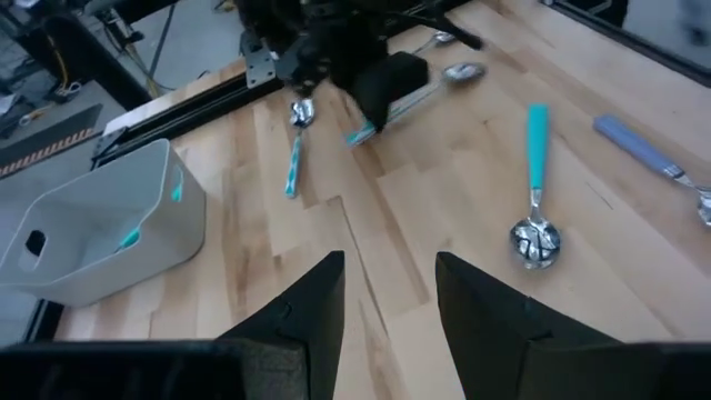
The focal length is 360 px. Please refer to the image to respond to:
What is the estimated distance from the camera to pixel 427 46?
0.53m

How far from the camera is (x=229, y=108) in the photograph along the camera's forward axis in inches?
23.19

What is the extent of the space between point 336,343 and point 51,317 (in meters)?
0.48

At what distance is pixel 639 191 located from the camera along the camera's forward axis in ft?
0.97

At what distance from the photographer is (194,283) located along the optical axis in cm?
38.6

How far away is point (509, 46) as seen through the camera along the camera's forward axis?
471 mm

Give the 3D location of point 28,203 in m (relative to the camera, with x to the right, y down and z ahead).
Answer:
(-2.206, 0.003, 2.378)

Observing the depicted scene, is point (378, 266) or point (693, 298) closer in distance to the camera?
point (693, 298)

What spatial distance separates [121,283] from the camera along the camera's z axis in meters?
0.40

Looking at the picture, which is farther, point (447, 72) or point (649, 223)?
point (447, 72)

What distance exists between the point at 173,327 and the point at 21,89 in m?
4.48

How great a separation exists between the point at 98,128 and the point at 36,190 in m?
0.61

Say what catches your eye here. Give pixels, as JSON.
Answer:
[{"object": "handle", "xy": [401, 100]}]

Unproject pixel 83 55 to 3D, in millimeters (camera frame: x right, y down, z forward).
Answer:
(-1163, -628, 1506)

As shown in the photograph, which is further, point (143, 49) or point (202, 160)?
point (143, 49)

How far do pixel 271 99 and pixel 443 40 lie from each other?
0.912 feet

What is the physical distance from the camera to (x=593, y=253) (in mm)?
277

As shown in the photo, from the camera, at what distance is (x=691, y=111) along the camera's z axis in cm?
32.6
